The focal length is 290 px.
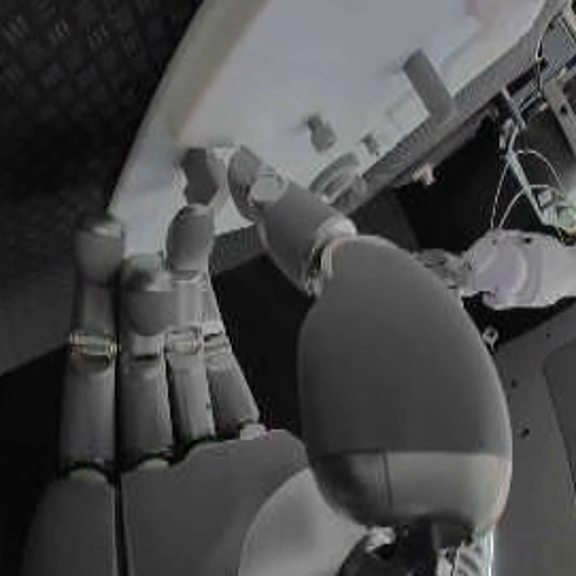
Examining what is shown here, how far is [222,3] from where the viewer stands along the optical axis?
0.066 meters

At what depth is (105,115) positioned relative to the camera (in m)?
0.081

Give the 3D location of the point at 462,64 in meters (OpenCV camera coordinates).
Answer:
(0.179, -0.175, 0.224)

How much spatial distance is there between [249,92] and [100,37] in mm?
52

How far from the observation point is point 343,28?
0.088 metres

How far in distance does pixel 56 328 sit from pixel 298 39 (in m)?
0.253

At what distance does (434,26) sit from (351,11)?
0.086 metres

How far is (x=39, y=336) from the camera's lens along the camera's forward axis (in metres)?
0.185

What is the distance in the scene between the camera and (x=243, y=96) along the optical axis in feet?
0.300

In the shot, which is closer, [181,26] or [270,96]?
[181,26]

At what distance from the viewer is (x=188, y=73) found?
79 mm

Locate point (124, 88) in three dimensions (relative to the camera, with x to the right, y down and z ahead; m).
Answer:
(-0.055, -0.054, 0.077)

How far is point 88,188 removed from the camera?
0.103m

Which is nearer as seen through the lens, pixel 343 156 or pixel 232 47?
pixel 232 47

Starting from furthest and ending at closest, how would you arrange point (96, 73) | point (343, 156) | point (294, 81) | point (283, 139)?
point (343, 156) → point (283, 139) → point (294, 81) → point (96, 73)

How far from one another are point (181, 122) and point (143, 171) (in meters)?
0.038

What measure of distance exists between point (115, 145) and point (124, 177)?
0.051 feet

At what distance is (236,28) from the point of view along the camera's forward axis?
6.7 centimetres

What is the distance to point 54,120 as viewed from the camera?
66mm

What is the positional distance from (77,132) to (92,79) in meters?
0.020

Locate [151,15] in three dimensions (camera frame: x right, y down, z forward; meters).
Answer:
(-0.039, -0.064, 0.062)

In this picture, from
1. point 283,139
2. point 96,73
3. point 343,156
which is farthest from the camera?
point 343,156
